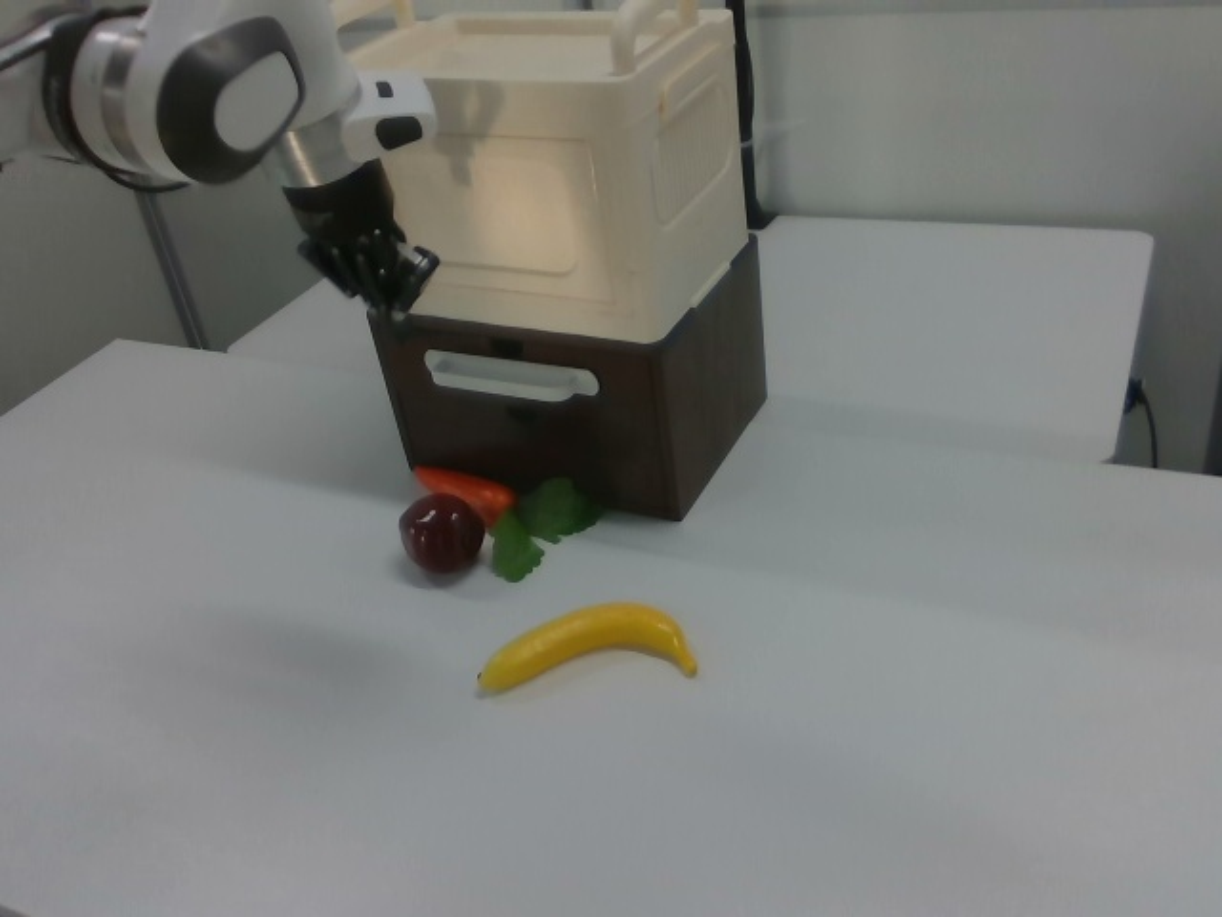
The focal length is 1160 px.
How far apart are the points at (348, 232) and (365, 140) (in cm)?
7.6
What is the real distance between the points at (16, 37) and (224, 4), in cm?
14.4
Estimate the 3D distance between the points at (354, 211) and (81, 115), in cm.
19.8
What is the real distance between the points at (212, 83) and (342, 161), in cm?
13.9
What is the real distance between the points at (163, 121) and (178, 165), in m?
0.029
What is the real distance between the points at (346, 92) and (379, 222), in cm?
10.4
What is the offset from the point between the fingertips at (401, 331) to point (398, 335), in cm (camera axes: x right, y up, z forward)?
-0.1, -0.5, -1.4
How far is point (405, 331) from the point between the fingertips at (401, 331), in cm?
1.8
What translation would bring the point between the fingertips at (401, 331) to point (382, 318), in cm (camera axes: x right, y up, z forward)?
-1.2, 0.9, -2.3
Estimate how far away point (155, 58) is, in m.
0.683
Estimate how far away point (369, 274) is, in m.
0.913
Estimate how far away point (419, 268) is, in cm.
89.2
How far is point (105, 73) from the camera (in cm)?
69.6
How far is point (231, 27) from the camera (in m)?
0.704
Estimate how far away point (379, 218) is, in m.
0.870
